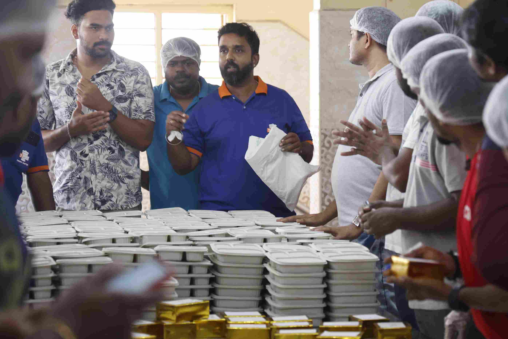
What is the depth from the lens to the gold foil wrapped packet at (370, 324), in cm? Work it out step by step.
Edge pixels: (350, 320), (389, 320)
Physical span parallel to the image plane ≈ 9.9 cm
Apparent span = 389 - 350 = 39 px
Focal length ≈ 1570 px
Distance = focal length × physical span / apparent span = 1570 × 9.9 / 39 = 398.5 cm
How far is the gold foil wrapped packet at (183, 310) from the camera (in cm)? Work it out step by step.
Edge pixels: (157, 313), (209, 309)
Physical span parallel to the image plane ≈ 13.4 cm
Apparent span = √((209 - 157)² + (313 - 309)²) = 52 px
Distance = focal length × physical span / apparent span = 1570 × 13.4 / 52 = 404.6 cm
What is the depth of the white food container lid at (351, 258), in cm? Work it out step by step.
Edge pixels: (325, 258), (377, 257)
Physical span parallel to the image plane ≈ 13.7 cm
Apparent span = √((377 - 325)² + (258 - 257)²) = 52 px
Distance = focal length × physical span / apparent span = 1570 × 13.7 / 52 = 413.6 cm
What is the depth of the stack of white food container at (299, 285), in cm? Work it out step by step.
Edge pixels: (295, 245), (295, 315)
Physical span parallel to the image plane ≈ 18.2 cm
Apparent span = 315 - 245 = 70 px
Distance = focal length × physical span / apparent span = 1570 × 18.2 / 70 = 408.2 cm
